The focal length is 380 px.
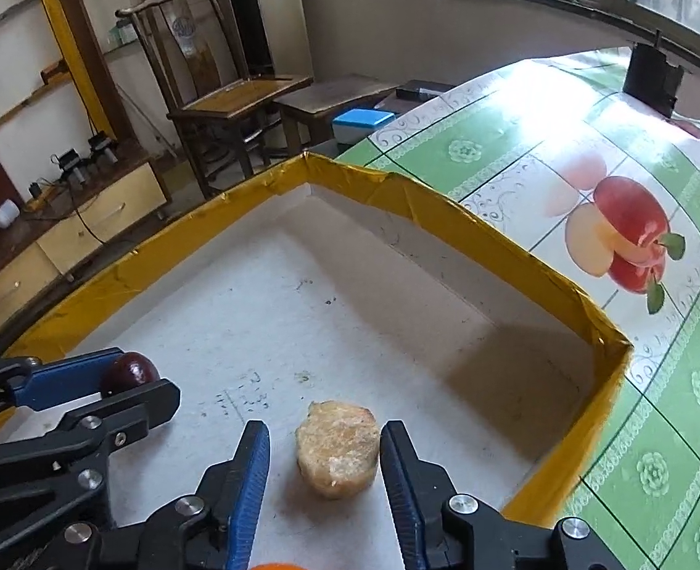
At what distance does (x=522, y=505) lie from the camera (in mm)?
91

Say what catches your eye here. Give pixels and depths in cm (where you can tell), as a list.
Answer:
- green fruit-print tablecloth (684, 330)
- rough beige chunk (336, 457): 10.2 cm
- dark red fruit (133, 370): 13.2 cm

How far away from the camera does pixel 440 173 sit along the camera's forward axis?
216 mm

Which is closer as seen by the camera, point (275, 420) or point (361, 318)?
point (275, 420)

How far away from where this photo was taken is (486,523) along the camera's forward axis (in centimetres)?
6.4

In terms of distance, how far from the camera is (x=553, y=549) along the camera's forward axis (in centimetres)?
5.8

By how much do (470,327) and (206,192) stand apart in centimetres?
161.9

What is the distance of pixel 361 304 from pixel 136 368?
0.102m

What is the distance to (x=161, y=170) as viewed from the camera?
1.673 metres

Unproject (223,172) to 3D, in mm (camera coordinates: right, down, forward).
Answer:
(-586, -548, 1687)

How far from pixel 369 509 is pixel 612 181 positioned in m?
0.231

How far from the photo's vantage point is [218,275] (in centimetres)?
18.9

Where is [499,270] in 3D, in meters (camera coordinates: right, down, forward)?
(0.060, -0.007, 0.144)

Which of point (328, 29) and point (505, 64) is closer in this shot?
point (505, 64)

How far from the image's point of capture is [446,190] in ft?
0.685

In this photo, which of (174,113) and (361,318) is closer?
(361,318)

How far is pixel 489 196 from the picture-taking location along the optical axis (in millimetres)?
201

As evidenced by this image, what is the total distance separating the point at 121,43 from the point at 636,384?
1.938 m
